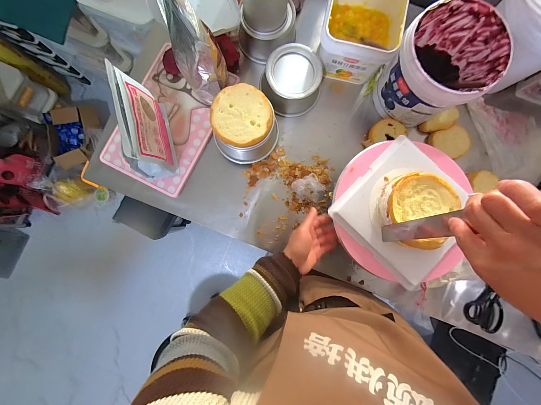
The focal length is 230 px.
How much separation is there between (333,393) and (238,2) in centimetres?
72.7

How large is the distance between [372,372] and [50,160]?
66.41 inches

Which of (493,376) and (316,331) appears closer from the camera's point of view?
(316,331)

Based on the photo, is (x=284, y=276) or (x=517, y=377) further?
(x=517, y=377)

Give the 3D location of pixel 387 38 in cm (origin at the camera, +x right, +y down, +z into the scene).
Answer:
(28.8, -40.4, 56.7)

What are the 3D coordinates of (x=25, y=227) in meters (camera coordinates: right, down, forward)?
(-1.354, 0.139, 1.272)

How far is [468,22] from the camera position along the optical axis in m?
0.484

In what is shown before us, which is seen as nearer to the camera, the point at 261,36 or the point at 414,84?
the point at 414,84

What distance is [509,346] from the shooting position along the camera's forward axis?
86.3 cm

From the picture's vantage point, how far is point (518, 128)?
608 mm

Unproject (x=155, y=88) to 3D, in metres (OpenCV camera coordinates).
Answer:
(-0.303, -0.301, 0.606)

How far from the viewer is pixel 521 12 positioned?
45.7 centimetres

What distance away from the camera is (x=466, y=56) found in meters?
0.528

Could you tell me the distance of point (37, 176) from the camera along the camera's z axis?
1.152 metres

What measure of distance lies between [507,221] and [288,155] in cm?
46.0

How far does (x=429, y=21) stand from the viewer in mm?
489

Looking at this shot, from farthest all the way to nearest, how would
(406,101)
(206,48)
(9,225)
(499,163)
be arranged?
(9,225) → (499,163) → (406,101) → (206,48)

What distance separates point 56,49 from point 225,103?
1280 millimetres

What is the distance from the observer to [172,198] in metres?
0.585

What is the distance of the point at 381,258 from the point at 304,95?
1.333ft

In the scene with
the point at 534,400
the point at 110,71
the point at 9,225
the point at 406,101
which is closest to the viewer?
the point at 110,71

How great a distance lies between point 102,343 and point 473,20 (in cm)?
195.5

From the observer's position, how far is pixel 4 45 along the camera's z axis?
1.080m
